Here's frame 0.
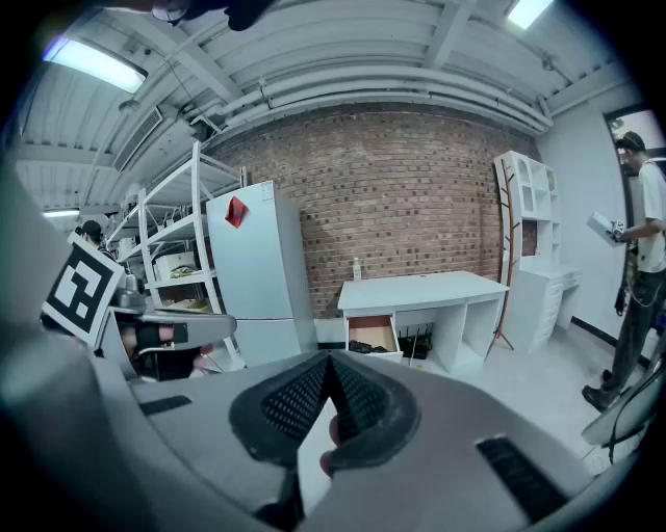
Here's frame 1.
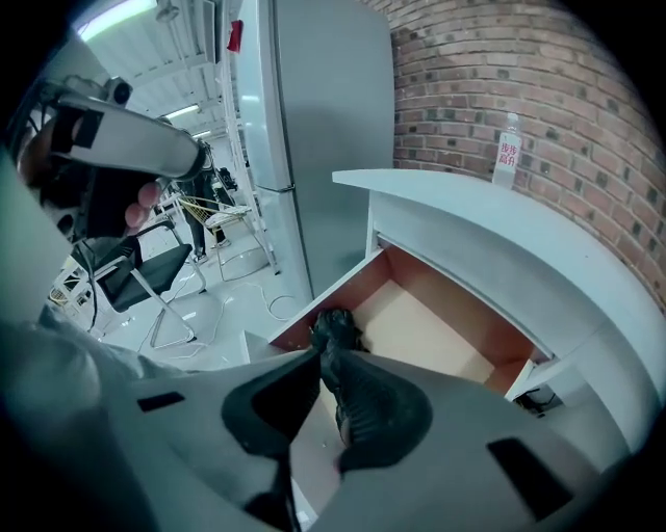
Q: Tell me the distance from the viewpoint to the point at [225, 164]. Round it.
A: Around 148 inches.
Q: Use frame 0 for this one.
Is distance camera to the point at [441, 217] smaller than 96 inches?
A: yes
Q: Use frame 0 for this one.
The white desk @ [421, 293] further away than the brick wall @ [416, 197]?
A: no
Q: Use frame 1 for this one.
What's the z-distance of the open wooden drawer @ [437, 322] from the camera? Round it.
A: Depth: 10 inches.
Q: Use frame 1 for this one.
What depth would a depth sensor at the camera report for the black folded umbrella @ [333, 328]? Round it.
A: 10 inches, roughly.
